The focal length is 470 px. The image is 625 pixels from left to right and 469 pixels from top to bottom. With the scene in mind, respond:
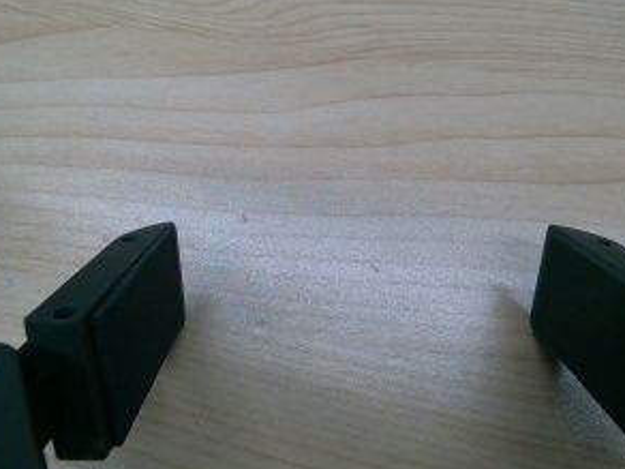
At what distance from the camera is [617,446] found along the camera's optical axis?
0.295ft

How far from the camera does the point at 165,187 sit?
0.12 meters

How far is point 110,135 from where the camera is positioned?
0.13 m

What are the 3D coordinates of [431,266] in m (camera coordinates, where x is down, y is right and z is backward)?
(0.008, 0.028, -0.108)

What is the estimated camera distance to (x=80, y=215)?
0.12 metres

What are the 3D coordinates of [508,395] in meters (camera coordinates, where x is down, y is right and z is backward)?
(0.033, 0.040, -0.095)

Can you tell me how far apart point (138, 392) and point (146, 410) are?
0.95 inches

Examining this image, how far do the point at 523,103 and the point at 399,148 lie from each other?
41 mm

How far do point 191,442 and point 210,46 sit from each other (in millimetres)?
112

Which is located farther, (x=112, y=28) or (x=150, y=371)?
(x=112, y=28)

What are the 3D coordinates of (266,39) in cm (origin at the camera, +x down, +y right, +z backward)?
(-6.0, -1.4, -14.4)

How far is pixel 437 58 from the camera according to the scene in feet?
0.46

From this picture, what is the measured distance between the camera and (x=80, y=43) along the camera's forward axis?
0.472 feet

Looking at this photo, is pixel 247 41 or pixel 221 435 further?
pixel 247 41

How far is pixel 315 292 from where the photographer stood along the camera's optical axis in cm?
10.5

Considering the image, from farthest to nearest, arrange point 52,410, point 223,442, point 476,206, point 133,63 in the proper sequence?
point 133,63, point 476,206, point 223,442, point 52,410

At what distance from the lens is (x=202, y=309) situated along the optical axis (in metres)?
0.10

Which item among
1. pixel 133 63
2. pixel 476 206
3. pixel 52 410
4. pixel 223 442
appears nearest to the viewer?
pixel 52 410

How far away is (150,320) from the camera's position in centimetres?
7.7

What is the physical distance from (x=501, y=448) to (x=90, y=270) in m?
0.08

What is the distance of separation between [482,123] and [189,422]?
0.11m

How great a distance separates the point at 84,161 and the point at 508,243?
110mm

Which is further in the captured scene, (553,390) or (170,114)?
(170,114)
